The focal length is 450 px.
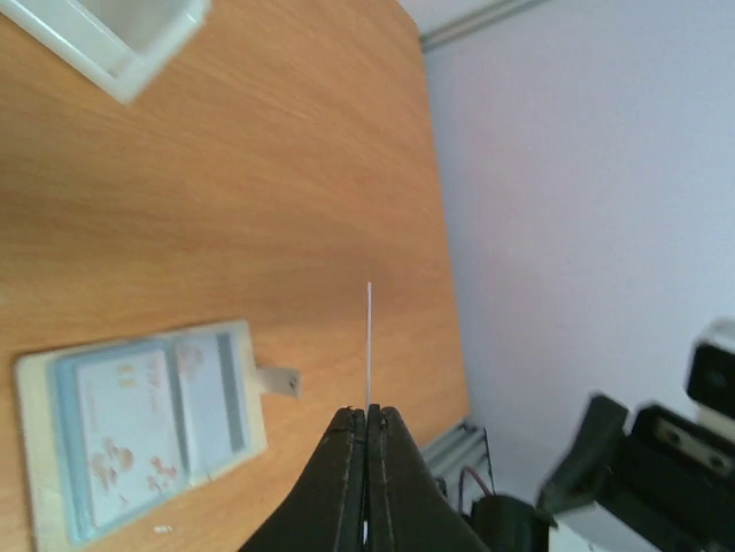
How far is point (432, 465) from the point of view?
60.2 cm

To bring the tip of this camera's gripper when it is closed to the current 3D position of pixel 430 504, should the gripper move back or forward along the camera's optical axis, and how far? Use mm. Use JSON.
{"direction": "back", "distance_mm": 38}

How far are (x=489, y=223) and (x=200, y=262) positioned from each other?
576mm

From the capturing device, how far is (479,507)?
0.470 metres

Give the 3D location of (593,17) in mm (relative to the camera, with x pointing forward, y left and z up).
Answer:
(717, -370, 410)

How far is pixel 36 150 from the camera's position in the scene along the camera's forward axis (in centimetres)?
24.7

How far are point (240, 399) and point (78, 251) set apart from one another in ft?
0.492

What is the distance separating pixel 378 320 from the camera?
53.6 centimetres

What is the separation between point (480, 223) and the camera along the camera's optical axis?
796 millimetres

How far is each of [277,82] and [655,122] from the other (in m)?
0.570

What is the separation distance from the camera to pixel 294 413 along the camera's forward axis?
390 mm

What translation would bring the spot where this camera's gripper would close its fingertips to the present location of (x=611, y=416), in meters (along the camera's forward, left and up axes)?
(0.148, -0.135, -0.045)

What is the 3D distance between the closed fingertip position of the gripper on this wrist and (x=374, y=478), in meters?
0.026

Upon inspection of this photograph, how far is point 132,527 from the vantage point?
26.0 centimetres

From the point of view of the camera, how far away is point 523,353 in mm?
754

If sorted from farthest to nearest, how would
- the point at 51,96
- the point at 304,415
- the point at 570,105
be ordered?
the point at 570,105 → the point at 304,415 → the point at 51,96

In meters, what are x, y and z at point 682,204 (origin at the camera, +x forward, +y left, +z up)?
(0.646, -0.463, 0.099)

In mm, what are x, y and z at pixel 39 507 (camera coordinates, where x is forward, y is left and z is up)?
(220, 160, -116)

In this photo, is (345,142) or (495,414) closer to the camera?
(345,142)

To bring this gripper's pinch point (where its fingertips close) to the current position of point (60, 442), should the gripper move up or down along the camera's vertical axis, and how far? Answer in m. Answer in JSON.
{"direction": "down", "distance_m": 0.053}

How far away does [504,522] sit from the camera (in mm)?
439

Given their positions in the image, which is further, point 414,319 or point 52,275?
point 414,319

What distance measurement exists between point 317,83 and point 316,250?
0.646ft

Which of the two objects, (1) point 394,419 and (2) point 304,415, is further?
(2) point 304,415

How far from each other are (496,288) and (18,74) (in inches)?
27.20

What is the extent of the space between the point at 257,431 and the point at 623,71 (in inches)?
29.07

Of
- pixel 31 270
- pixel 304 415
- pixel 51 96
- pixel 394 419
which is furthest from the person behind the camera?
pixel 304 415
